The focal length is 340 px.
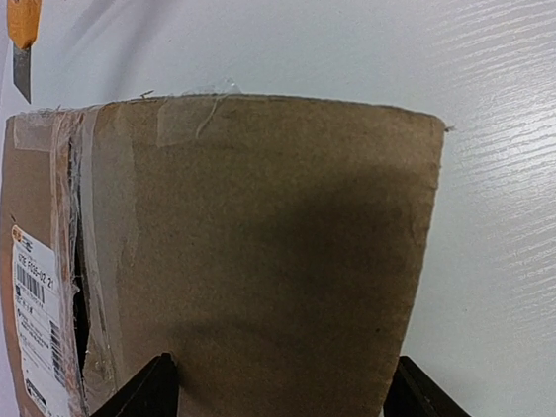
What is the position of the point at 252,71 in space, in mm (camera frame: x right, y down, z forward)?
(-13, -72, 167)

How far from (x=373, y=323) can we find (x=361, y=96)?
4.15 inches

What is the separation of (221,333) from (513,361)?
0.383ft

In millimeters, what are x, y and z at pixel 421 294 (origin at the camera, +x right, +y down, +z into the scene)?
(59, 35, 126)

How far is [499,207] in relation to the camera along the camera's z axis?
0.111 m

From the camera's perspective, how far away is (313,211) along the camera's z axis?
70 mm

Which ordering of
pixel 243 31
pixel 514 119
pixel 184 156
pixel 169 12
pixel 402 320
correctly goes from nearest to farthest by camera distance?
pixel 402 320, pixel 184 156, pixel 514 119, pixel 243 31, pixel 169 12

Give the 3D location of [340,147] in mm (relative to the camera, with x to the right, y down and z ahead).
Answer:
(13, -12, 66)

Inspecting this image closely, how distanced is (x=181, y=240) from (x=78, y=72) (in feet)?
0.931

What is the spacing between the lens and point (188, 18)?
19.4cm

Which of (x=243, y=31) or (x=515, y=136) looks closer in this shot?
(x=515, y=136)

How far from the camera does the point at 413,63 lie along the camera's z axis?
0.127 m

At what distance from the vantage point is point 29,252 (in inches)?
5.91

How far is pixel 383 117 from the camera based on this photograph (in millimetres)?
61

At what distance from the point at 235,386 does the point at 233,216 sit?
1.80 inches

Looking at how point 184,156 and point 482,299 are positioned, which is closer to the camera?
point 184,156

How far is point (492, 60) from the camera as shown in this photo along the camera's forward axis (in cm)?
11.0

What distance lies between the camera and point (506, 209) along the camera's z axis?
0.110 metres

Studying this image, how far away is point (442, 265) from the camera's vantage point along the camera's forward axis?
0.122 meters

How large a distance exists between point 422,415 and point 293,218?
5.5 cm

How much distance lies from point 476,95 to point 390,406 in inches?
4.64

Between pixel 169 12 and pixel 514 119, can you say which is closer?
pixel 514 119

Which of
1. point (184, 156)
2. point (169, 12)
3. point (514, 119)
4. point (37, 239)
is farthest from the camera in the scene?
point (169, 12)
